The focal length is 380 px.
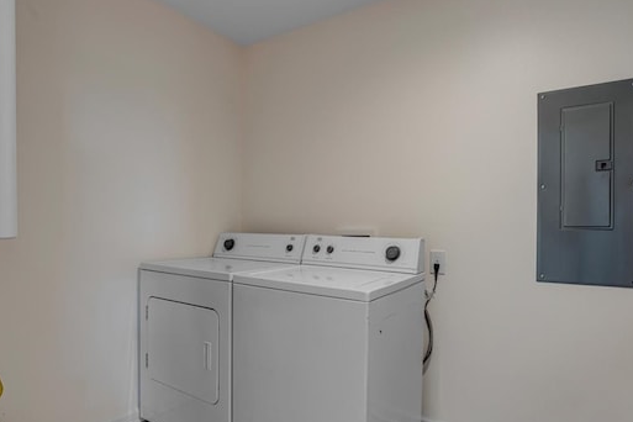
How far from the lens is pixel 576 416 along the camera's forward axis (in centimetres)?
160

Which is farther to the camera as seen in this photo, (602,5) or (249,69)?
(249,69)

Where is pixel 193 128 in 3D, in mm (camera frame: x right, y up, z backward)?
(-767, 510, -2440)

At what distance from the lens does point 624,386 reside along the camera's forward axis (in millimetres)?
1510

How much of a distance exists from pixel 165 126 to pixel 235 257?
876mm

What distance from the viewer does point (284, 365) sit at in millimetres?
1534

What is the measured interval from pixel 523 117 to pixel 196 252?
198cm

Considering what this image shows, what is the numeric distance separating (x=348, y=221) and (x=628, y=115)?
1.39m

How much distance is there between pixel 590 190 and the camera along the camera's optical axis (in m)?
1.58

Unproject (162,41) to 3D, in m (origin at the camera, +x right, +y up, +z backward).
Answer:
(-0.88, 0.97, -2.26)

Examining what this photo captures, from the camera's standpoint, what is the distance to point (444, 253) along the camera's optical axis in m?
1.94

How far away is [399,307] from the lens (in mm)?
1591

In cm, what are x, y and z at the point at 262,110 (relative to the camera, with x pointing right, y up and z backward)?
(-38, 70, -271)

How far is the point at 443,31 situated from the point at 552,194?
0.99m

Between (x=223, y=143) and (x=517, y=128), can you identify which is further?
(x=223, y=143)

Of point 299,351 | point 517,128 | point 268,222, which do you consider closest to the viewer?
point 299,351

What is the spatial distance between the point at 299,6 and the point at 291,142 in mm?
793

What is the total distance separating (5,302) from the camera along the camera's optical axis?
5.38 ft

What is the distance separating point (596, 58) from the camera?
5.23ft

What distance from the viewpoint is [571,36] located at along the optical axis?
1648 mm

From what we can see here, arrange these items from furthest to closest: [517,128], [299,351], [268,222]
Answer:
[268,222] > [517,128] > [299,351]

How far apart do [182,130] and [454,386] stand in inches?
82.8

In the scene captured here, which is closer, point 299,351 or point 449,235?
point 299,351
